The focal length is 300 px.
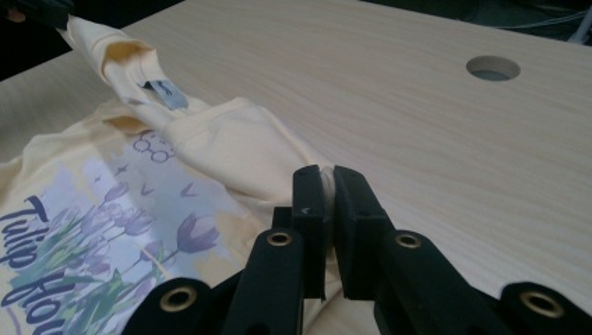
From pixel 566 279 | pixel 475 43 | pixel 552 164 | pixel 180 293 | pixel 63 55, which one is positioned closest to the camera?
pixel 180 293

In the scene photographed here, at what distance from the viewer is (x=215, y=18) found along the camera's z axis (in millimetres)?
512

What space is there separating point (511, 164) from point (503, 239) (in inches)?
2.75

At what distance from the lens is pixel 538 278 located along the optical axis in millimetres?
176

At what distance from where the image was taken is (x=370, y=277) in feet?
0.243

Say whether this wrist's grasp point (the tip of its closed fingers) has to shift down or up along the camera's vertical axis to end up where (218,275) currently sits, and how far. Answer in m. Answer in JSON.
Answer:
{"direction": "down", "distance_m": 0.066}

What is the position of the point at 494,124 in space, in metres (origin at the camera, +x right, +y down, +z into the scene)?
(0.173, -0.037, 0.261)

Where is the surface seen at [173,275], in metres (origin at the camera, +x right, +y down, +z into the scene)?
(-0.083, 0.074, 0.207)

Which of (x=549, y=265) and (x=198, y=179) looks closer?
(x=549, y=265)

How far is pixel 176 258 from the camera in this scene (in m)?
0.216

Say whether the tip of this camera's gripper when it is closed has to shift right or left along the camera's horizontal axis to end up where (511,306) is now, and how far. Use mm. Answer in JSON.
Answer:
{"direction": "right", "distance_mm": 29}

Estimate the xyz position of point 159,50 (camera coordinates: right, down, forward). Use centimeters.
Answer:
(-20.6, -17.7, 45.9)

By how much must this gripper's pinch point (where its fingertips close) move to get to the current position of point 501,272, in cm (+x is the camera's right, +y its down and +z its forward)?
(11.5, 5.7, 6.8)

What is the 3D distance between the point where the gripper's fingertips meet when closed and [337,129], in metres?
0.177

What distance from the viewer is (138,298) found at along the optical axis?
0.200 meters

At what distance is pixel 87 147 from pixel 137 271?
0.586ft

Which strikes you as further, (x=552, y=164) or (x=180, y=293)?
(x=552, y=164)

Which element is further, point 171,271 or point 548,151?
point 548,151

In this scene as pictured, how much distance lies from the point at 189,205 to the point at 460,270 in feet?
0.654

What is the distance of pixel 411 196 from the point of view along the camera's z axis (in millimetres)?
225

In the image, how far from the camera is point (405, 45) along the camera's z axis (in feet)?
1.205

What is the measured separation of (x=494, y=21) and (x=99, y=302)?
6.925ft

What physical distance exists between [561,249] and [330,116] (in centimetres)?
19.7

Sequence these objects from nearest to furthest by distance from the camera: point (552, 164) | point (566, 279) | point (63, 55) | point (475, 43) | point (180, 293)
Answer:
point (180, 293), point (566, 279), point (552, 164), point (475, 43), point (63, 55)

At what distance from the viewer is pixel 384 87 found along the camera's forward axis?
1.036ft

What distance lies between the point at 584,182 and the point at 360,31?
297 mm

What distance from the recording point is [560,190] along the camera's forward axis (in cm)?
21.1
